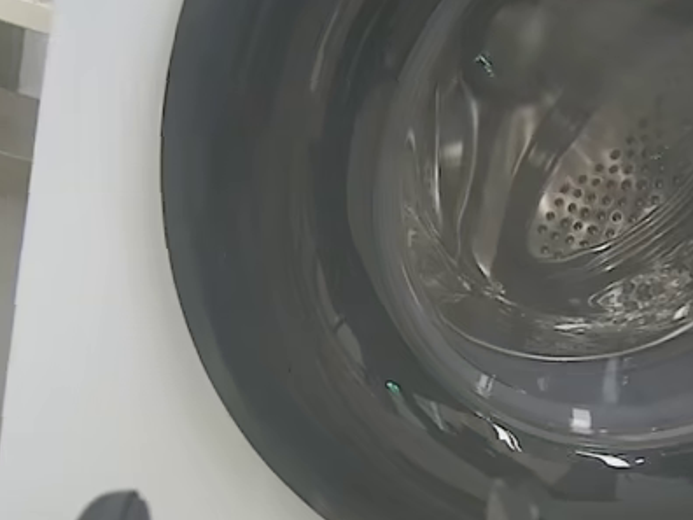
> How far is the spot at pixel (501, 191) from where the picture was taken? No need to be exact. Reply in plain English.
The image puts the spot at pixel (501, 191) at a depth of 47 cm.
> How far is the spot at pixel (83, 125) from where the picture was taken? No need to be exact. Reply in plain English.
The image puts the spot at pixel (83, 125) at a depth of 40 cm.
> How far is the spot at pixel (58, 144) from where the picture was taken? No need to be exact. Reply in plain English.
The image puts the spot at pixel (58, 144) at a depth of 40 cm.
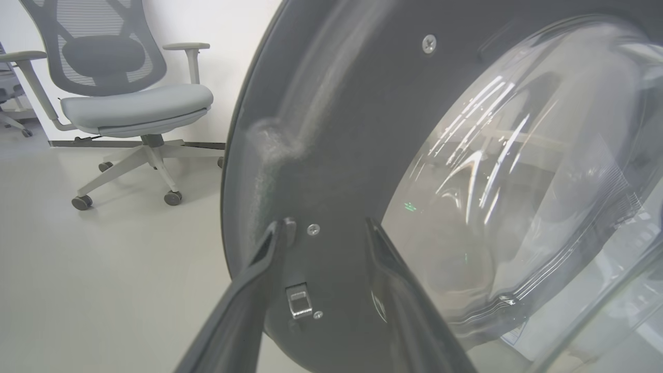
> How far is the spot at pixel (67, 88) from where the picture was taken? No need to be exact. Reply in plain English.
The image puts the spot at pixel (67, 88) at a depth of 89 cm.
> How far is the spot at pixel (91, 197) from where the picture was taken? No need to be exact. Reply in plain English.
The image puts the spot at pixel (91, 197) at a depth of 102 cm.
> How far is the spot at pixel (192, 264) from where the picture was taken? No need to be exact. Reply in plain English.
The image puts the spot at pixel (192, 264) at a depth of 75 cm.
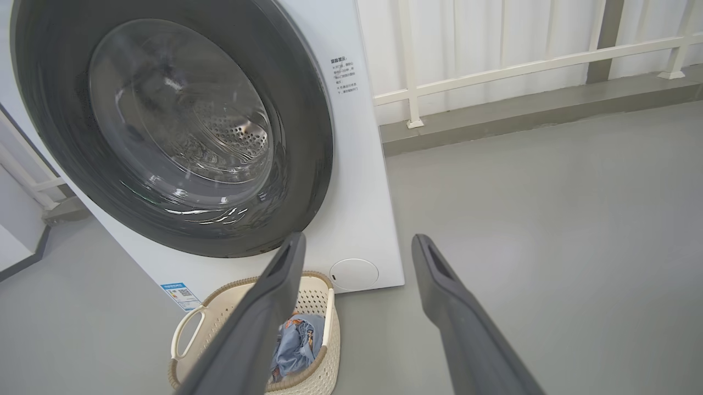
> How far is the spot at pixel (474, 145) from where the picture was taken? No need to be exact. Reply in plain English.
The image puts the spot at pixel (474, 145) at a depth of 108 cm.
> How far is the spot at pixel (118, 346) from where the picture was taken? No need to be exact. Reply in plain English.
The image puts the spot at pixel (118, 346) at a depth of 64 cm.
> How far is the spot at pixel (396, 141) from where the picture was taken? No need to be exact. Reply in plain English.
The image puts the spot at pixel (396, 141) at a depth of 117 cm.
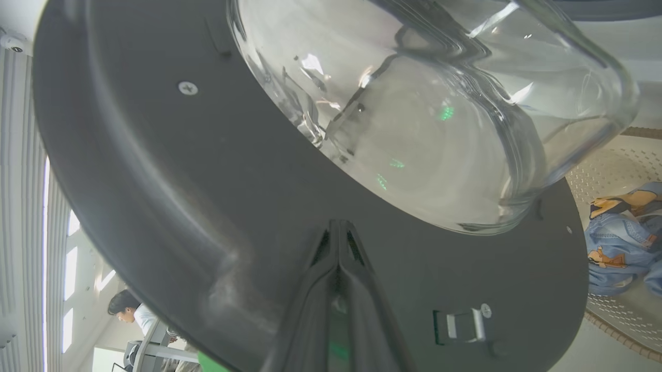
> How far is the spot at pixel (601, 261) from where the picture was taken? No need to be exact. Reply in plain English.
The image puts the spot at pixel (601, 261) at a depth of 33 cm.
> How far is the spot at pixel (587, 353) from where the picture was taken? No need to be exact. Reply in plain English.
The image puts the spot at pixel (587, 353) at a depth of 35 cm.
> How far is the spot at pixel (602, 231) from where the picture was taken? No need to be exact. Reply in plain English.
The image puts the spot at pixel (602, 231) at a depth of 30 cm.
